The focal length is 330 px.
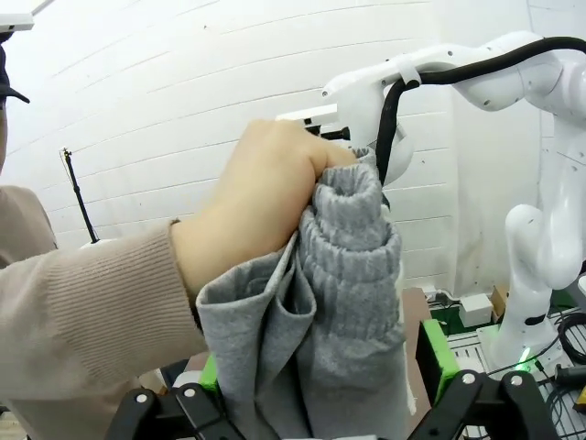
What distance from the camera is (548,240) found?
48.7cm

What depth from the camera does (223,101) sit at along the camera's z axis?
163.4 cm

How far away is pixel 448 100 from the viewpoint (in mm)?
1418

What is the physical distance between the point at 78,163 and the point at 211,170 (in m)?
1.006

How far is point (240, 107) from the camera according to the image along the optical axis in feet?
5.378

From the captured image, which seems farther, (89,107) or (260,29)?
(89,107)

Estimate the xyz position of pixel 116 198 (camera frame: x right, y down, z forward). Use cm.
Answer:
(-115.1, -16.8, 195.5)

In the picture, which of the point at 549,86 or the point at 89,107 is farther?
the point at 89,107

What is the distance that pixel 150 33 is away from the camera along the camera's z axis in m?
1.507

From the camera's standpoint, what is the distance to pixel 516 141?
140.6cm

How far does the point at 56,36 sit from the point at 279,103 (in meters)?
1.633

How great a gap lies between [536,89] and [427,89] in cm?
117.1

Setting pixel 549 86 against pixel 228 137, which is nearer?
pixel 549 86

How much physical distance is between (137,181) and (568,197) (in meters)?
2.056

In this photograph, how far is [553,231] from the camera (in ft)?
1.563

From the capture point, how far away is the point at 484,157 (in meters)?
1.476

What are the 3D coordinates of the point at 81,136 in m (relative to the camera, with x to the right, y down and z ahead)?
(-1.384, -0.575, 1.804)

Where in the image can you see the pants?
(321, 339)
